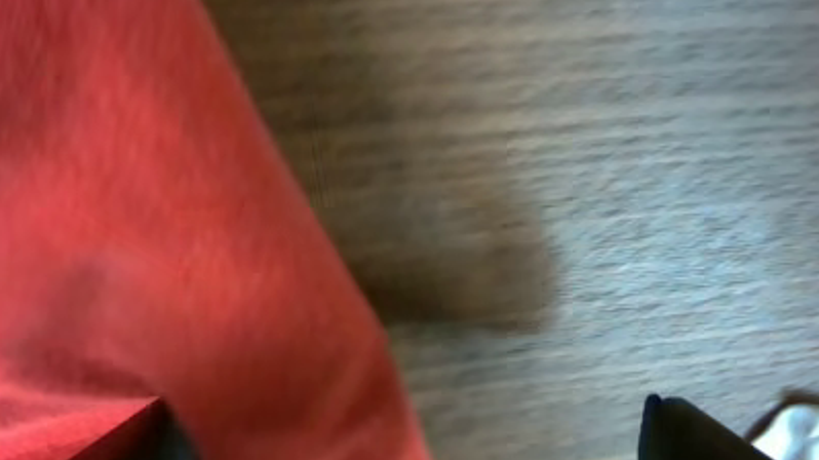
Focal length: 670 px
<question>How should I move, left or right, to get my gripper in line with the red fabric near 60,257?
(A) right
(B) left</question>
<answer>(B) left</answer>
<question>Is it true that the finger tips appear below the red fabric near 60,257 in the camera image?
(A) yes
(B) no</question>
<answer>(A) yes</answer>
